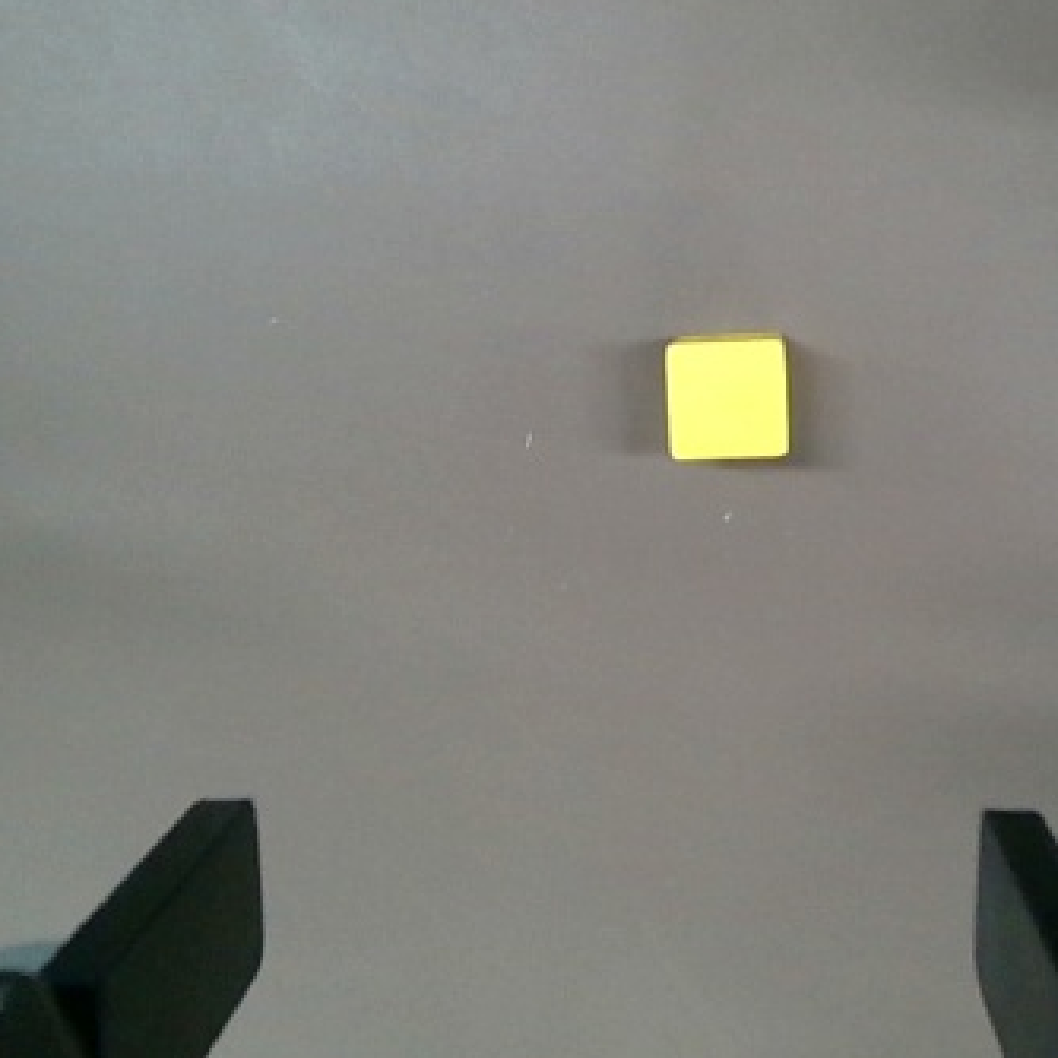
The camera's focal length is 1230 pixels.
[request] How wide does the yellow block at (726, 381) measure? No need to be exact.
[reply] roughly 2 in
